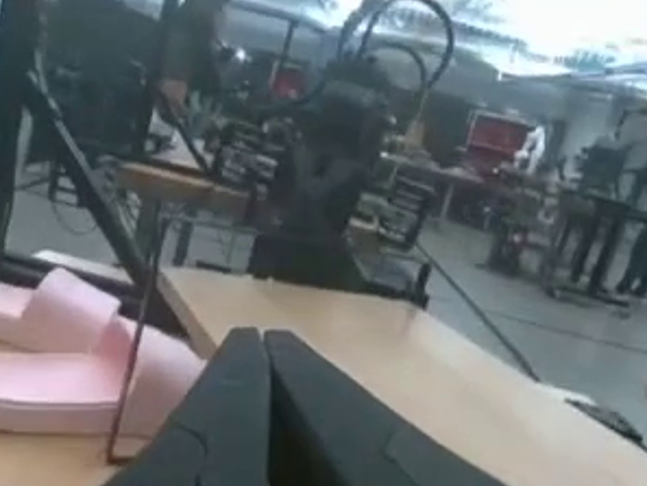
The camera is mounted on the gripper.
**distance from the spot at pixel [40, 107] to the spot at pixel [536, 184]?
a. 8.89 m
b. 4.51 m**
b

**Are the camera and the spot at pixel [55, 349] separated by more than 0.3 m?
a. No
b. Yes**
b

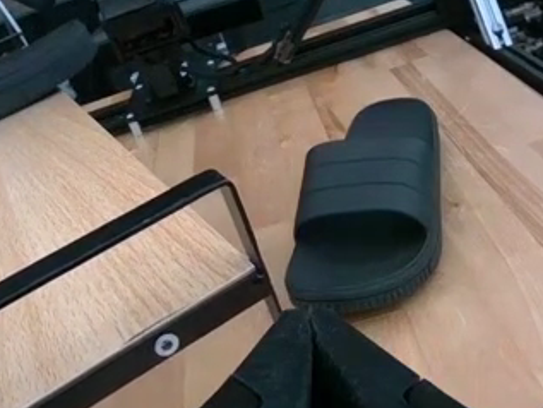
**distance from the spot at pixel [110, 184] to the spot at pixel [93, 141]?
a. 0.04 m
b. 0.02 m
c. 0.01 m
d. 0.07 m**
d

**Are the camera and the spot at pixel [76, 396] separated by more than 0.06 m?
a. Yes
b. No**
a

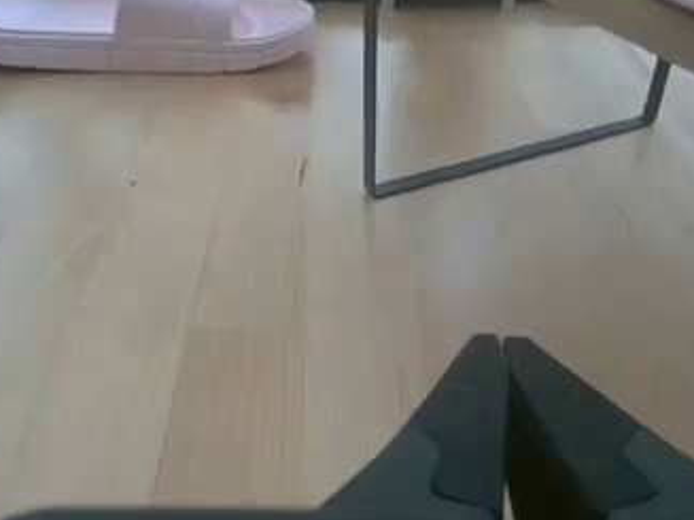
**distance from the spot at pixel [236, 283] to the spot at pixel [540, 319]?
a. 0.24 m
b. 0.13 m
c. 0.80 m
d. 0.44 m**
b

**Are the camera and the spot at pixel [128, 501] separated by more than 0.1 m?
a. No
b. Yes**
b

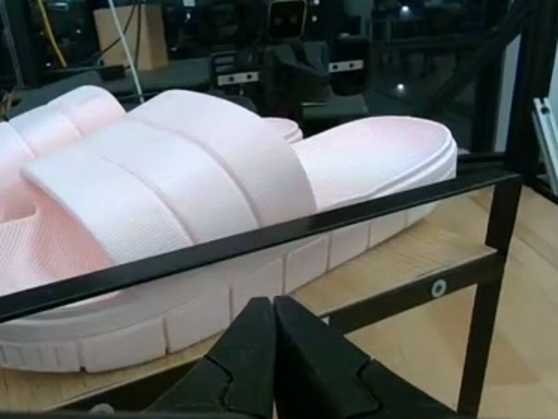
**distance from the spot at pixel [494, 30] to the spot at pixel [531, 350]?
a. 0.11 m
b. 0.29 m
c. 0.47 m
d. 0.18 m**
c

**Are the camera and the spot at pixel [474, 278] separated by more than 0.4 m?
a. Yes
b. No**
b

